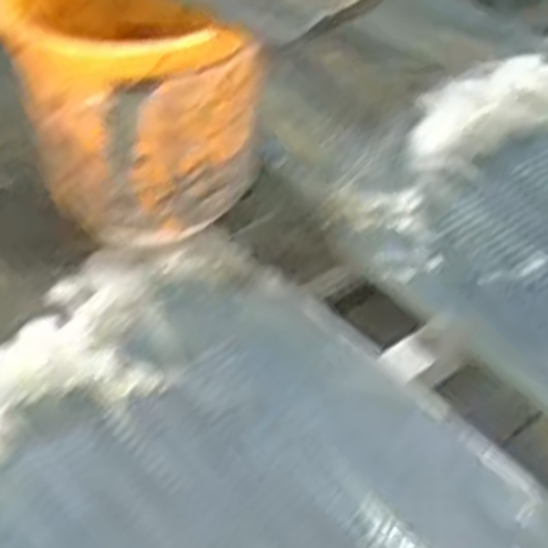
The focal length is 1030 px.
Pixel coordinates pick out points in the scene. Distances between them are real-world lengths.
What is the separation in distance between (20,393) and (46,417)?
3.9 centimetres

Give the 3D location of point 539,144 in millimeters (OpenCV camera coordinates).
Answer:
(269, -130, 1081)

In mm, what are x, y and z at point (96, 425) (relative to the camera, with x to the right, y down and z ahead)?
(-143, 122, 821)

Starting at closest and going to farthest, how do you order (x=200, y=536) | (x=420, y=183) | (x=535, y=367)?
(x=200, y=536) → (x=535, y=367) → (x=420, y=183)

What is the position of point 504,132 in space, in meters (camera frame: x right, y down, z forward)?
(0.236, -0.144, 1.090)

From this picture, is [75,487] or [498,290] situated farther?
[498,290]

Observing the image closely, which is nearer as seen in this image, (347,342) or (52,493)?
(52,493)

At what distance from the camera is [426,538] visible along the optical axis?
29.26 inches

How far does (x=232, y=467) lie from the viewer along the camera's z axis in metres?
0.796

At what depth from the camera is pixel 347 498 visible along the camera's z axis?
0.769m

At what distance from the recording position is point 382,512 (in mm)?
757

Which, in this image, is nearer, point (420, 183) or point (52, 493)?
point (52, 493)

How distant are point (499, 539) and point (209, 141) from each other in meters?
0.435

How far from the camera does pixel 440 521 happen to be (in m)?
0.750

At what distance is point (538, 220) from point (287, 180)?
26.0 cm

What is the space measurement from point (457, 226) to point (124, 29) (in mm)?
391

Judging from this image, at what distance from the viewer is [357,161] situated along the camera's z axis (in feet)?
3.526

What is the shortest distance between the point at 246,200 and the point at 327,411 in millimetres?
288

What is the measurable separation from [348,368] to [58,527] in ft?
0.885

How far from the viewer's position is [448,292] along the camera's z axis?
93.3 centimetres

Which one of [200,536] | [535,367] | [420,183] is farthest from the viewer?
[420,183]

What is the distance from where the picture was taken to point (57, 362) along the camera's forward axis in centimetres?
87.4

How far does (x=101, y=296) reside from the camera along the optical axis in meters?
0.916
